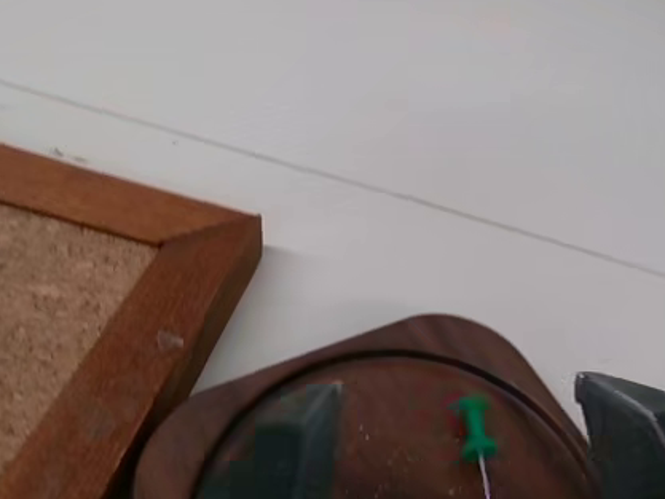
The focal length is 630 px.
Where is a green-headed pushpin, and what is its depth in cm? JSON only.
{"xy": [480, 445], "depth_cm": 13.8}
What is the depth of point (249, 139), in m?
0.206
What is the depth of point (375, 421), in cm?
14.0
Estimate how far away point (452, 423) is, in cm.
14.3
